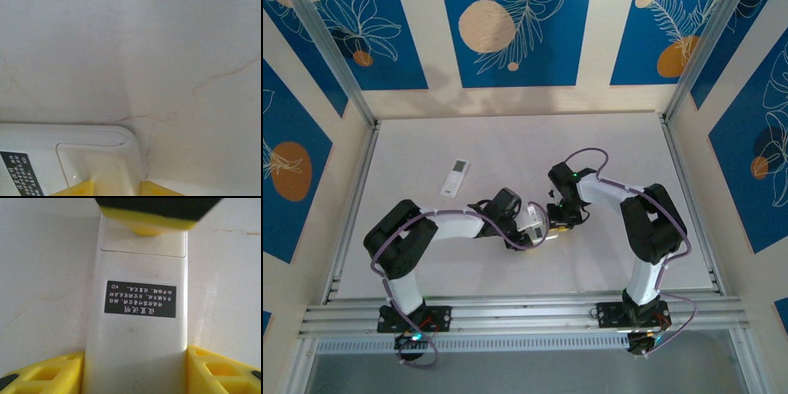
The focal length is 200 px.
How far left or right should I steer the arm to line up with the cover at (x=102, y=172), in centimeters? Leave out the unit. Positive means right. -0.8
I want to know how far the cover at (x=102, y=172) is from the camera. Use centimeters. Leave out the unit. 8.6
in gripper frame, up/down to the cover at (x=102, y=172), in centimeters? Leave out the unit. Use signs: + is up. 1.4
